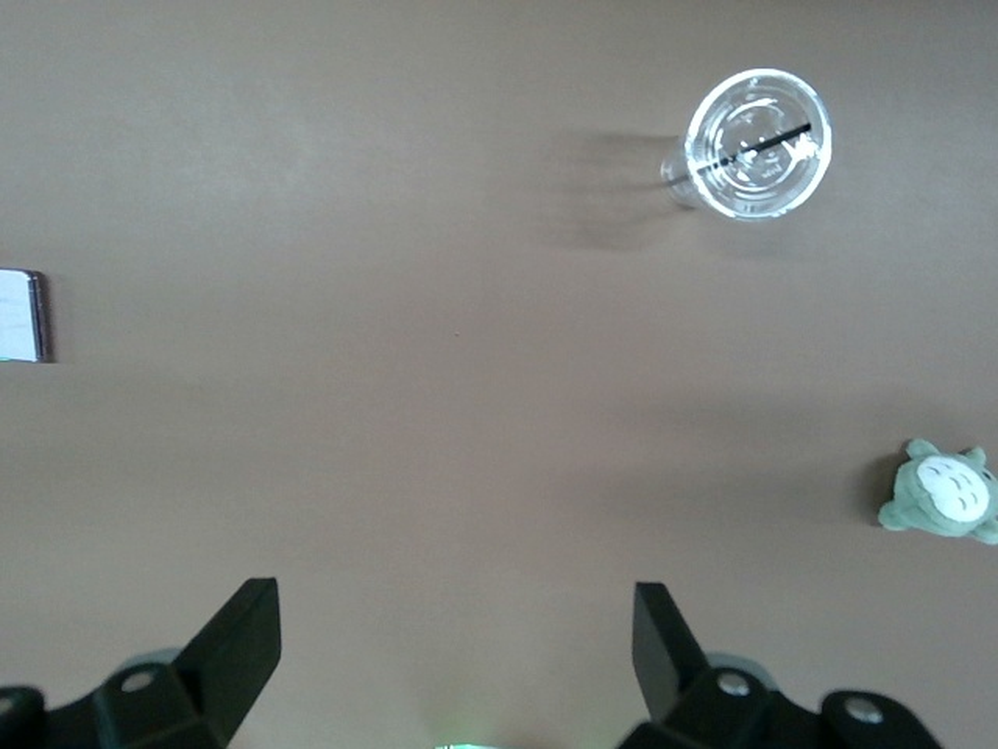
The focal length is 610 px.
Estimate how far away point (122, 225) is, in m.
0.555
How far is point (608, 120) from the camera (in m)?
0.534
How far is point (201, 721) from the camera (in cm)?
9.6
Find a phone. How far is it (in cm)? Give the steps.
Location: (22, 287)
Endpoints: (24, 270), (24, 361)
Apparent size = 361 - 270 = 91 px
Physical size ≈ 8.4 cm
Distance from the camera = focal length · physical size / apparent size = 610 · 8.4 / 91 = 56.3 cm
